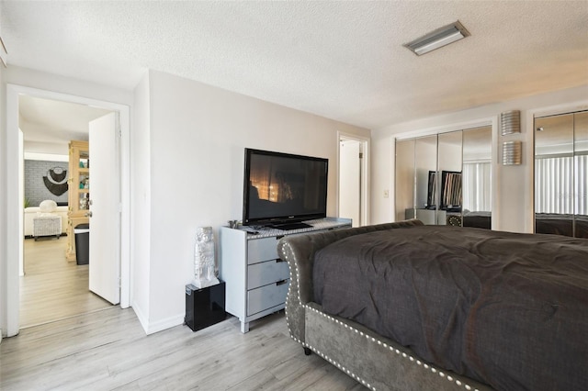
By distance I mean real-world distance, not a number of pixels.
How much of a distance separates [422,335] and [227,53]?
7.64 ft

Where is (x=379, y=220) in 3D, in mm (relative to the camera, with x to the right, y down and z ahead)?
(1507, 443, 4648)

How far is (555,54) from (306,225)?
8.75 ft

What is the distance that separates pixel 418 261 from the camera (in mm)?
1438

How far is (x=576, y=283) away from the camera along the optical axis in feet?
3.51

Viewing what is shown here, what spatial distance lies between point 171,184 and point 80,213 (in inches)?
140

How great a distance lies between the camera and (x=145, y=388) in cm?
168

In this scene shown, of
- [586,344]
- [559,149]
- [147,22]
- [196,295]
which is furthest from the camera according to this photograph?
[559,149]

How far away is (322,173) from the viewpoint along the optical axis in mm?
3504

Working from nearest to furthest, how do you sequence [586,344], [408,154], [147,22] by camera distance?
[586,344] < [147,22] < [408,154]

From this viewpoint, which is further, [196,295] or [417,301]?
[196,295]

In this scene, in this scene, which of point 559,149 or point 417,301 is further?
point 559,149

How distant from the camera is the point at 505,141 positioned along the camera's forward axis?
10.9ft

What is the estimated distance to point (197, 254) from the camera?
249 cm

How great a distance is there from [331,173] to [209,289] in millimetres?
2450

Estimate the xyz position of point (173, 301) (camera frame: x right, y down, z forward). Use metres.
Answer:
(-1.15, 1.01, 2.52)

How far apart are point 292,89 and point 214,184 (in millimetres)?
1328

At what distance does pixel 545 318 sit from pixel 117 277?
3.51 meters

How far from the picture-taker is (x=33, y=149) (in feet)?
21.2

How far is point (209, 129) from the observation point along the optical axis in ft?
9.01

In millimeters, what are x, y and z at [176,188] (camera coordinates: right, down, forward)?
(-1120, -66, 2533)

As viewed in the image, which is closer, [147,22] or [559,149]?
[147,22]

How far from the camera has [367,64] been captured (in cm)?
232
